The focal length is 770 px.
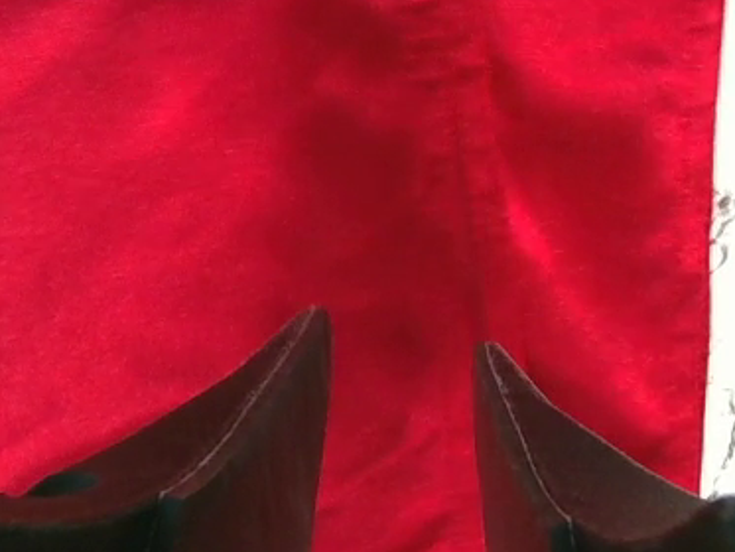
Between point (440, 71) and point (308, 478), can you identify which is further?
point (440, 71)

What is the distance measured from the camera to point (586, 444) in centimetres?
9.0

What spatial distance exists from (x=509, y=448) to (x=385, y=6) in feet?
0.310

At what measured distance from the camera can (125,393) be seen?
17.2 centimetres

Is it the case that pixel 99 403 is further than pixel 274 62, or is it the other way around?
pixel 99 403

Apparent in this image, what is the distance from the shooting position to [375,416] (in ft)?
0.582

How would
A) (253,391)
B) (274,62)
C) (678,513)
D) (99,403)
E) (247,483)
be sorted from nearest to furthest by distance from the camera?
(678,513)
(247,483)
(253,391)
(274,62)
(99,403)

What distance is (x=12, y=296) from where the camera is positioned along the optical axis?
16.4cm

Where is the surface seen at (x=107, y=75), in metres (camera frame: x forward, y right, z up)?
(0.151, -0.050, 0.038)

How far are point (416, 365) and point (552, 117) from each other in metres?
0.062

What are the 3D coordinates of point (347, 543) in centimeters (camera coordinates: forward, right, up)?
(18.7, -0.4, -6.4)

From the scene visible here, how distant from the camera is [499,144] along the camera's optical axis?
0.159 metres

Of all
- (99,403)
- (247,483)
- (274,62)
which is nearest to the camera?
(247,483)

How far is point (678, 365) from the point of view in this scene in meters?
0.179

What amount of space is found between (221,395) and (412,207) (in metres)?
0.066

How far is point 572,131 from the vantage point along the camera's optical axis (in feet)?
0.521

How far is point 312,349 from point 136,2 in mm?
73

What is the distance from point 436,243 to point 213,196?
4.7 cm

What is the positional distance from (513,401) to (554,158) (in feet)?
0.236

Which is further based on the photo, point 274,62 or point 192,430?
point 274,62

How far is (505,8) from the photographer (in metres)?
0.150

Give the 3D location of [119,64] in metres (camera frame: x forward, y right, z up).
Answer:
(0.151, -0.047, 0.041)

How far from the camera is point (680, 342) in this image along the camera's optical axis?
177mm
